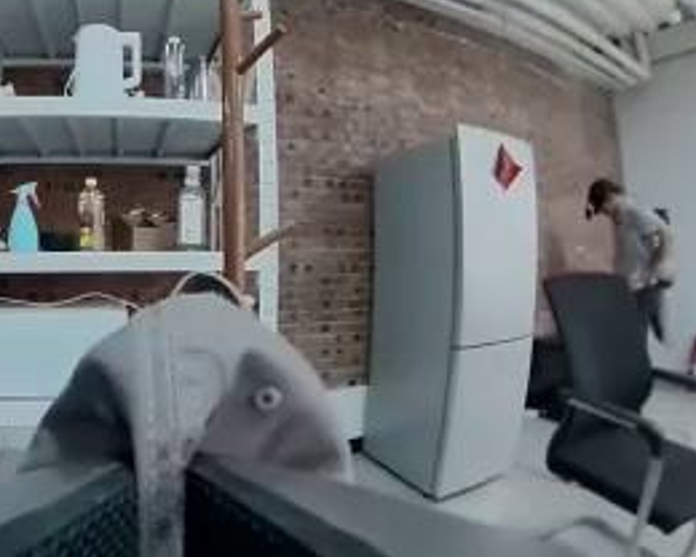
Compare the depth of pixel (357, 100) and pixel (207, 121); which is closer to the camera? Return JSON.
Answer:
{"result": "pixel (207, 121)"}
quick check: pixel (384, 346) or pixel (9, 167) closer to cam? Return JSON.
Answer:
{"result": "pixel (9, 167)"}
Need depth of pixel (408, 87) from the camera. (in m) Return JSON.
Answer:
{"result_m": 2.23}
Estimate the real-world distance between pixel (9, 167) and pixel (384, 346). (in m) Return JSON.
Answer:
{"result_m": 1.84}
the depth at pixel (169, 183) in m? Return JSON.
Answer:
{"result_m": 1.55}
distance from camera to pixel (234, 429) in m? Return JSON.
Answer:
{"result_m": 0.11}
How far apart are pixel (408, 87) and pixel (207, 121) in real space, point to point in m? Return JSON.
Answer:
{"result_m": 1.54}
